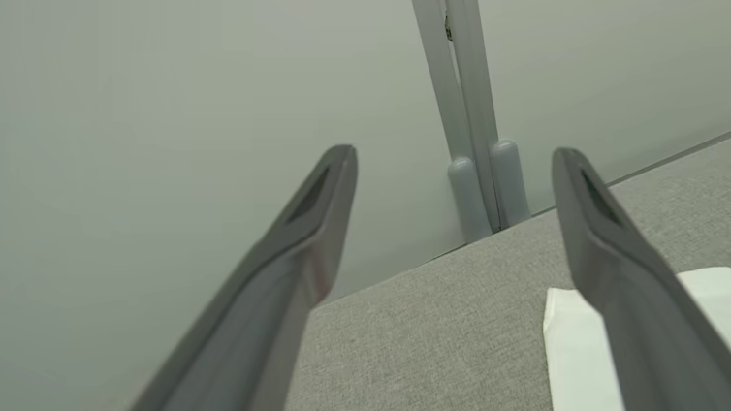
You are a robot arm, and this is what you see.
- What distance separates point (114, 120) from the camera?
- The camera is 20.4 inches from point (114, 120).
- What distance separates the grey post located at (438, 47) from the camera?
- The camera is 21.0 inches from the grey post located at (438, 47).
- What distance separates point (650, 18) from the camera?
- The camera is 21.7 inches from point (650, 18).
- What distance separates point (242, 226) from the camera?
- The camera is 24.5 inches from point (242, 226).
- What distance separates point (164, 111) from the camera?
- The camera is 20.5 inches from point (164, 111).
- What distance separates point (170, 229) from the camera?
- The camera is 23.8 inches from point (170, 229).
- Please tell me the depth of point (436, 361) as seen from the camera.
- About 11.4 inches from the camera.
